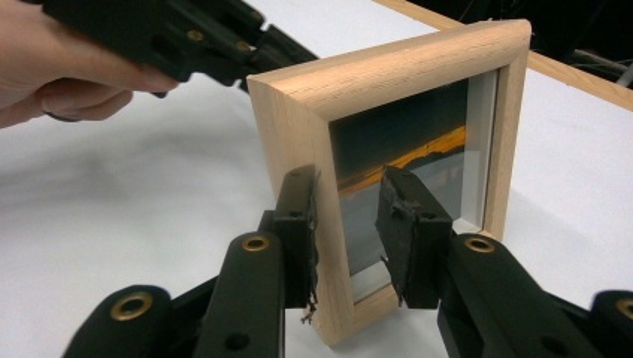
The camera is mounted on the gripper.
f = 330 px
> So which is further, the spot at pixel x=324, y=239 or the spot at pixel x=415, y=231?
the spot at pixel x=324, y=239
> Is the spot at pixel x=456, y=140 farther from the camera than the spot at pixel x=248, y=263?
yep
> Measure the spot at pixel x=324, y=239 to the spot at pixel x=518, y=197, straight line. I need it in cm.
approx. 18.4 centimetres
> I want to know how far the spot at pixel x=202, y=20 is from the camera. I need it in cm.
approx. 13.2 centimetres
